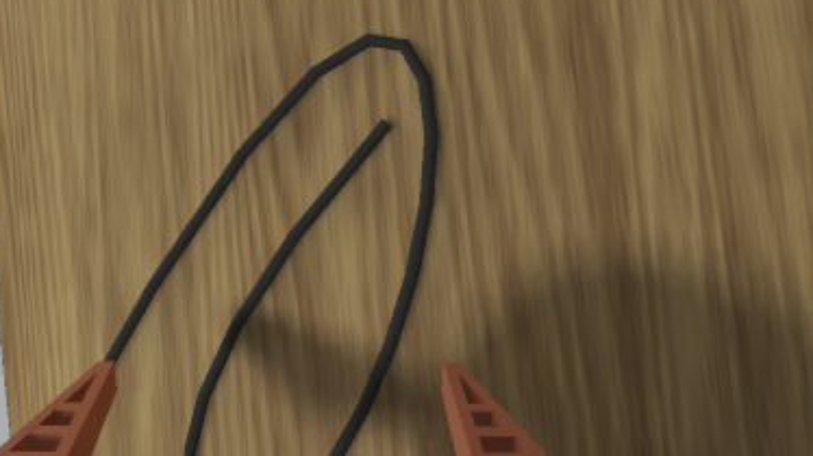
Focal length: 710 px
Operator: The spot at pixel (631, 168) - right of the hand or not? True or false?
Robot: true
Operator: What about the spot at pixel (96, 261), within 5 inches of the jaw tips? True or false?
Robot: true
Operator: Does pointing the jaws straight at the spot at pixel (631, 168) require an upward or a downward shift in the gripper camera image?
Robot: up
